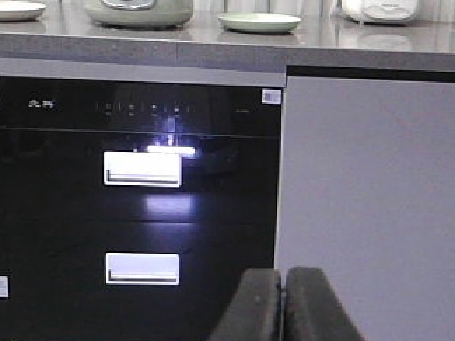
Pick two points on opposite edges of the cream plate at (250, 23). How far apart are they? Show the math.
Real size ≈ 17.4 cm
Opposite edges: (221, 23), (298, 23)
Size in pixels = 298 − 221 = 77 px
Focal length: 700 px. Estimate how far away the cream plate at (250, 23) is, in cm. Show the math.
Depth = focal length × real size ÷ size in pixels = 700 × 17.4 ÷ 77 = 158.2 cm
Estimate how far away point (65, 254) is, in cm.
154.7
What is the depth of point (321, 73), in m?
1.45
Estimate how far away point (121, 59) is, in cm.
141.6
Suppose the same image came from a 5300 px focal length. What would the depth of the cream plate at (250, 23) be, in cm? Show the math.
Depth = focal length × real size ÷ size in pixels = 5300 × 17.4 ÷ 77 = 1197.7 cm
